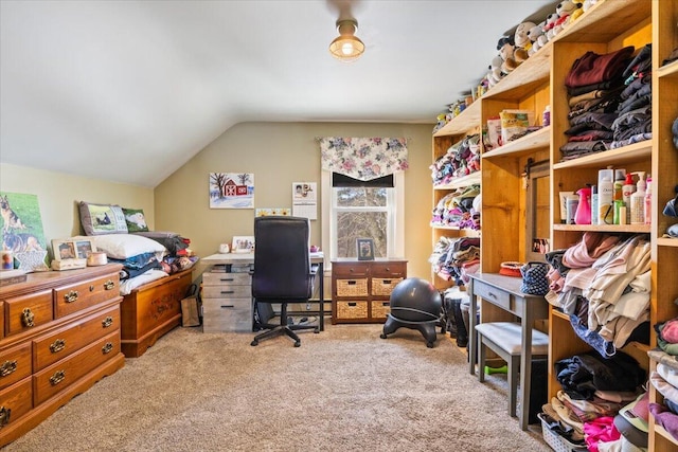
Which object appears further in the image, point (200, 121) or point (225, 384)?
point (200, 121)

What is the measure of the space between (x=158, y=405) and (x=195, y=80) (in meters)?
2.35

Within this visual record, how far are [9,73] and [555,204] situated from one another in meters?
2.93

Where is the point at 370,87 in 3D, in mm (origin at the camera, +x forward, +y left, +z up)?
(3145, -280, 1242)

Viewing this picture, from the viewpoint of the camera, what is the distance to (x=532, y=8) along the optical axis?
6.55 feet

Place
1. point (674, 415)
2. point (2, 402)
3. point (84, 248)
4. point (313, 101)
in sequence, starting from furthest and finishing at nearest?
point (313, 101) > point (84, 248) > point (2, 402) > point (674, 415)

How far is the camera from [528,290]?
74.9 inches

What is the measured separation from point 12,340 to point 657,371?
284 cm

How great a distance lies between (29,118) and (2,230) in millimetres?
729

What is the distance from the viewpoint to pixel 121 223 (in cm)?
344

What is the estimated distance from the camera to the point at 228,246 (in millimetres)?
4137

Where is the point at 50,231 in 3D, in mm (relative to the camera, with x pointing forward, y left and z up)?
(2711, 2228, -41)

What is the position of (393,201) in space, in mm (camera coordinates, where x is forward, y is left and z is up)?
(4363, -678, 303)

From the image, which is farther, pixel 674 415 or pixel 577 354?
pixel 577 354

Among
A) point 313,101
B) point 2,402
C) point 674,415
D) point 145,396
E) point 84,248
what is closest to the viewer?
point 674,415

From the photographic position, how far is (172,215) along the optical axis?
4.21m

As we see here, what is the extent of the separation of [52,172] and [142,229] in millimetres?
1134

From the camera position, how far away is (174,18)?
1.99 metres

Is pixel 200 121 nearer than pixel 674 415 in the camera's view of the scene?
No

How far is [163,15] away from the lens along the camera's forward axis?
6.38 ft

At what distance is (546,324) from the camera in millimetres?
2422

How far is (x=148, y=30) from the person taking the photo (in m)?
2.04

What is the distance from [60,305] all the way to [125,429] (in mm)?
848
